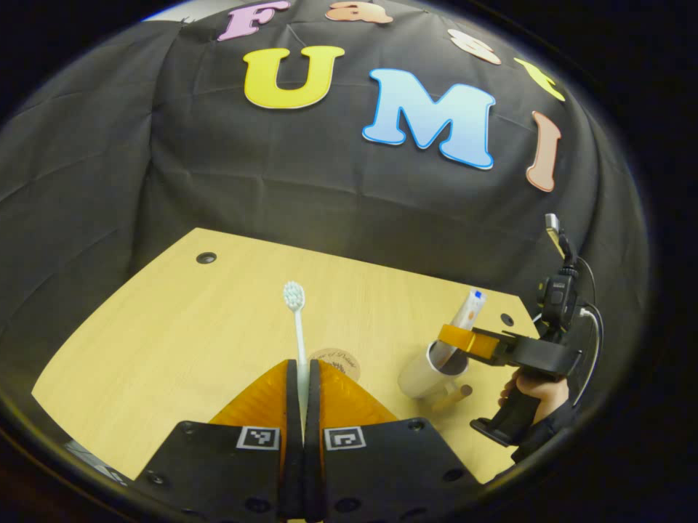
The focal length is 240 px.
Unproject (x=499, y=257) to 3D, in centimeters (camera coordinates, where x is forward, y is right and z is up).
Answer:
(70.1, 53.7, 2.0)

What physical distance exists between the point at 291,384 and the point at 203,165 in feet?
2.783

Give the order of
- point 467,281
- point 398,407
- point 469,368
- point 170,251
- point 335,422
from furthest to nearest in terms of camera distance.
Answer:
point 467,281, point 170,251, point 469,368, point 398,407, point 335,422

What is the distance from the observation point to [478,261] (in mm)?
716

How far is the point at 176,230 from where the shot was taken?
75.1cm

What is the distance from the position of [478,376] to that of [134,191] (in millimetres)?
1377

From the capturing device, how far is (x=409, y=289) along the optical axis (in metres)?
0.641

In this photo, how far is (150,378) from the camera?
0.728 feet

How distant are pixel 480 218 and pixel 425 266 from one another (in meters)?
0.261

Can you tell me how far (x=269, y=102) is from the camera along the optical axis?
536 mm

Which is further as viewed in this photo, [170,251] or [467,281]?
[467,281]

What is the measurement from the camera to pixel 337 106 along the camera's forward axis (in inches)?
21.66

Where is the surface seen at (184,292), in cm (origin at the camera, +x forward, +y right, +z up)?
(41.2, -35.6, -7.6)

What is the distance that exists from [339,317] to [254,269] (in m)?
0.258

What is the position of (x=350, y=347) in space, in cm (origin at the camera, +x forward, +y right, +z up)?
(41.3, 0.9, -18.3)

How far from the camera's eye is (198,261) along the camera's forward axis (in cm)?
52.0

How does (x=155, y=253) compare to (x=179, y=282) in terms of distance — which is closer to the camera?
(x=179, y=282)

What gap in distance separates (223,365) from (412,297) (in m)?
0.487

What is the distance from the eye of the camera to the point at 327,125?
580mm

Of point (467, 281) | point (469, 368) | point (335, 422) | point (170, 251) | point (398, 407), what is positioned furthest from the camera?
point (467, 281)

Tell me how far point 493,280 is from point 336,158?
0.709 metres

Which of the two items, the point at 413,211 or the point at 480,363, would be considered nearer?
the point at 480,363

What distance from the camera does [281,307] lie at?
1.509ft
